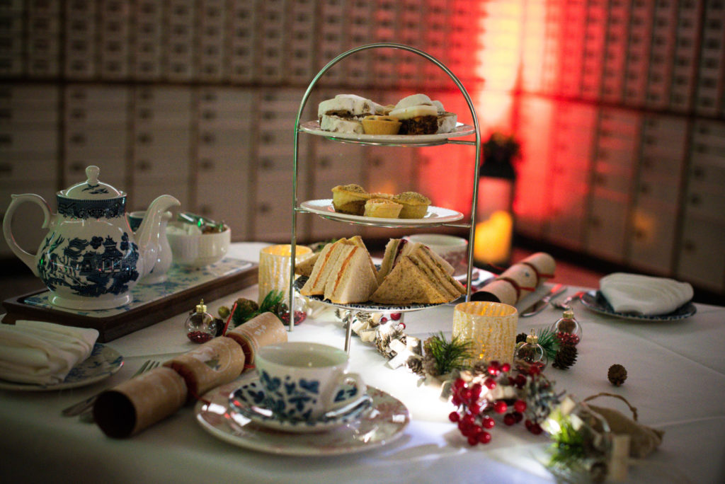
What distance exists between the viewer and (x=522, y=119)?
16.8 ft

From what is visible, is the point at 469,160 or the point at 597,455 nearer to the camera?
the point at 597,455

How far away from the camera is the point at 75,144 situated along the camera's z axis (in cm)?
364

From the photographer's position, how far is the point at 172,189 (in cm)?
398

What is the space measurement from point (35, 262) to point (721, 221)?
3.36m

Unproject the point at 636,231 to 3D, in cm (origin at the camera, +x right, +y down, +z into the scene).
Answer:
(161, -6, 407)

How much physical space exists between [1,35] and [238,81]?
1.25m

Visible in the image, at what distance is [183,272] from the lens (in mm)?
1481

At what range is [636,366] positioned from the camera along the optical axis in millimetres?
1185

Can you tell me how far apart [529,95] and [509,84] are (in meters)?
0.17

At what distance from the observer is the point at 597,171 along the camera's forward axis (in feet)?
14.4

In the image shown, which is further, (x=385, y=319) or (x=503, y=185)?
(x=503, y=185)

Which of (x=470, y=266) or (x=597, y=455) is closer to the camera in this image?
(x=597, y=455)

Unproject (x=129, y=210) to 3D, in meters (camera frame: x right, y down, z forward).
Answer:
(-1.29, -0.17, 3.82)

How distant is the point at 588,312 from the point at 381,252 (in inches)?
99.6

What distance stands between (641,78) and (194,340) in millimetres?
3675

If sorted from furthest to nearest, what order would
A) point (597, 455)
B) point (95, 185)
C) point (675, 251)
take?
1. point (675, 251)
2. point (95, 185)
3. point (597, 455)

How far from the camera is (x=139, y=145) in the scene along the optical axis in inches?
150

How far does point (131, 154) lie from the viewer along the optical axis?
379 cm

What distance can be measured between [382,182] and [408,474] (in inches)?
152

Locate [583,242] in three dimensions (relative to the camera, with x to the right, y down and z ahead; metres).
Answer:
(1.44, 0.00, 4.50)

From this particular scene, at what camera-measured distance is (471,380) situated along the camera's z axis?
94 centimetres

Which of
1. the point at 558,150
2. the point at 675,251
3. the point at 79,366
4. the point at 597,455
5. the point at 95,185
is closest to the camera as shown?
the point at 597,455
